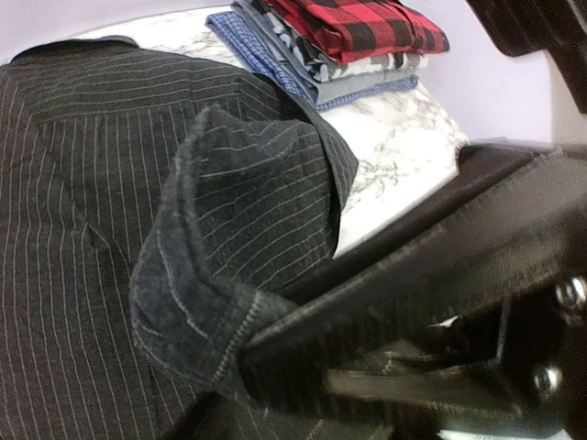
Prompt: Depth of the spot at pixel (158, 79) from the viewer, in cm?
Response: ~27.9cm

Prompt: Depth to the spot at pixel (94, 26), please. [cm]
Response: ~31.1cm

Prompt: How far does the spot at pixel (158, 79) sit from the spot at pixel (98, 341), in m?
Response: ~0.258m

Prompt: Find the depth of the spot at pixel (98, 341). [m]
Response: ~0.177m

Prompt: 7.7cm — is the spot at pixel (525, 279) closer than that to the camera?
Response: yes

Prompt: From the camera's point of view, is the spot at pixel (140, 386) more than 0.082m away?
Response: yes

